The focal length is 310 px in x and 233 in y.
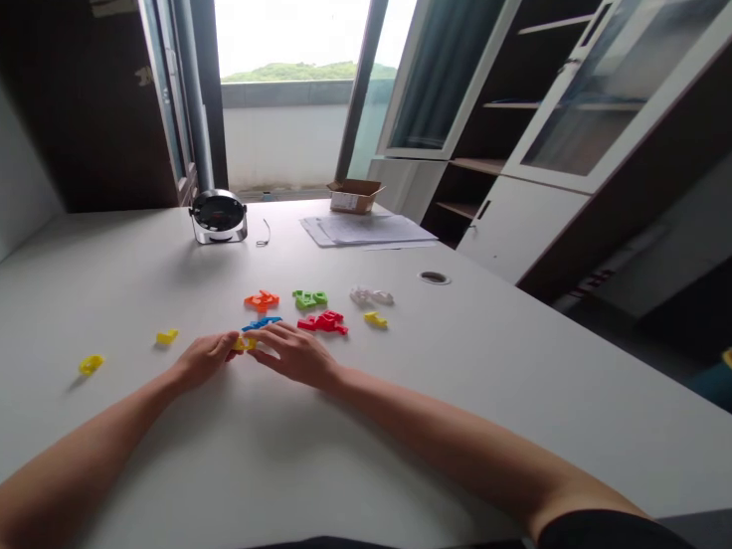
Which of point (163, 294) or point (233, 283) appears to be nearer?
point (163, 294)

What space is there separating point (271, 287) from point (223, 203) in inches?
13.48

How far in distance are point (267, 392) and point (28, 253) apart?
82.7 cm

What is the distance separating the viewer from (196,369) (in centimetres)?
36.5

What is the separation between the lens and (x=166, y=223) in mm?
887

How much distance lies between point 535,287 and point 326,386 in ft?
5.85

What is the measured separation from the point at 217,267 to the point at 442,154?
72.95 inches

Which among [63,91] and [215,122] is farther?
[215,122]

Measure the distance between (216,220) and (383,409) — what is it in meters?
0.67

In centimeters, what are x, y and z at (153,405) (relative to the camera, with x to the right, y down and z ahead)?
(-24.5, 21.6, 31.2)

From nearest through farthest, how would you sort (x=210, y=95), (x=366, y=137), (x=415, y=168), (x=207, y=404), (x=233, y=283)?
(x=207, y=404) → (x=233, y=283) → (x=210, y=95) → (x=415, y=168) → (x=366, y=137)

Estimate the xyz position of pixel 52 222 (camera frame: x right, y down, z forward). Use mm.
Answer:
(-1053, -256, 789)

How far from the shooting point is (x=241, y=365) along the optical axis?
0.45 meters

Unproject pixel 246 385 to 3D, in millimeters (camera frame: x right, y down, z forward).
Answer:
(-163, 217, 421)

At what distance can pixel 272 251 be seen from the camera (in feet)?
2.66

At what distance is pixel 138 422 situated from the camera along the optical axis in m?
0.29

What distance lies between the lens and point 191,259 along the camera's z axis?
710 millimetres

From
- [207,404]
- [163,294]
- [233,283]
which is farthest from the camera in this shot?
[233,283]

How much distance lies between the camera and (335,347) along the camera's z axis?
538 mm

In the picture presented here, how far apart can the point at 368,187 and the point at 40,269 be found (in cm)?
103.0

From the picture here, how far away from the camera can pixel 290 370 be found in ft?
1.35

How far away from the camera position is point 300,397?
1.402 ft

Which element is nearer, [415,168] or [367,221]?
[367,221]
